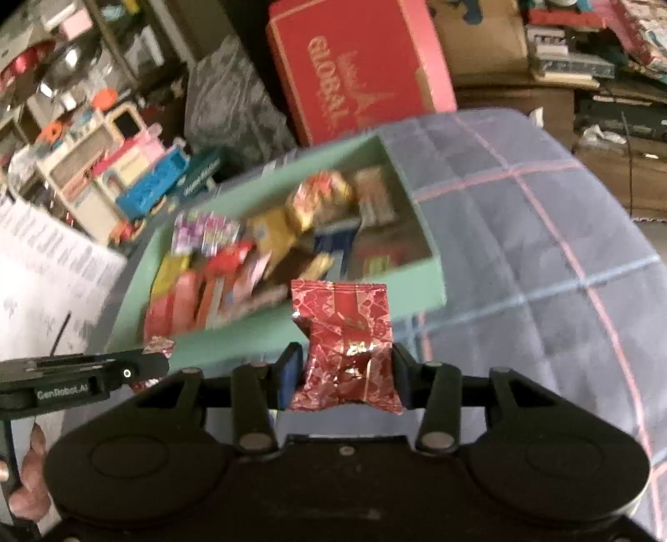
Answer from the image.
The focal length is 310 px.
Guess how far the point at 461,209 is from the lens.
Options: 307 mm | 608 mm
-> 307 mm
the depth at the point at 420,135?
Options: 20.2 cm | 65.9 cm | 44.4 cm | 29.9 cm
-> 44.4 cm
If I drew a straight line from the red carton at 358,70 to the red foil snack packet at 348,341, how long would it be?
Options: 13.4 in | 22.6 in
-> 22.6 in
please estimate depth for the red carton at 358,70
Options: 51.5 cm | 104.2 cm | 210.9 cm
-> 51.5 cm
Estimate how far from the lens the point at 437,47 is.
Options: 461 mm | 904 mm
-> 461 mm
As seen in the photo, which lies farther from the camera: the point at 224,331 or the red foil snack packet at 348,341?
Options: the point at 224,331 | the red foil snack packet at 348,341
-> the point at 224,331
